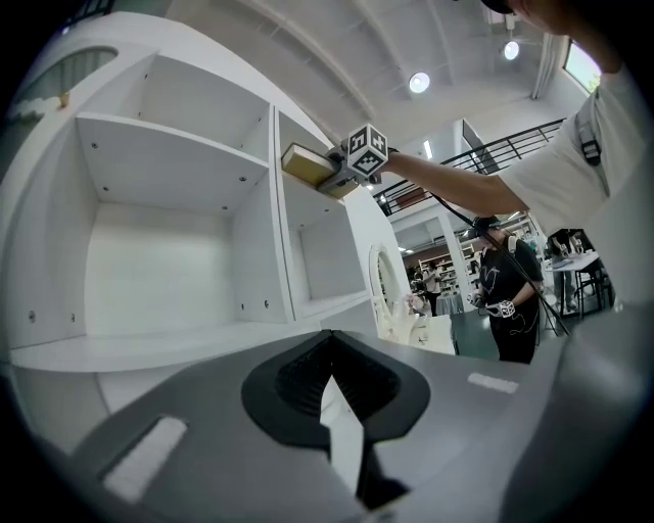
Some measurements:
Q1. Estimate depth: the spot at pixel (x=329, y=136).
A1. 358.4 centimeters

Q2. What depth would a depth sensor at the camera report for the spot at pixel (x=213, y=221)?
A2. 36.6 centimeters

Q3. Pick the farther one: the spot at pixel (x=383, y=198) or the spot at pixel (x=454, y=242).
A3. the spot at pixel (x=383, y=198)

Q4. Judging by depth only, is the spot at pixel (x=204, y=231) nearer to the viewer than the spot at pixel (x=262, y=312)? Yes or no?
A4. no

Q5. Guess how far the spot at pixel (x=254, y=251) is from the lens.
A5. 29.1 centimeters

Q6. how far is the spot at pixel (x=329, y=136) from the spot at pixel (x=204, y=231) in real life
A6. 466.1 centimeters

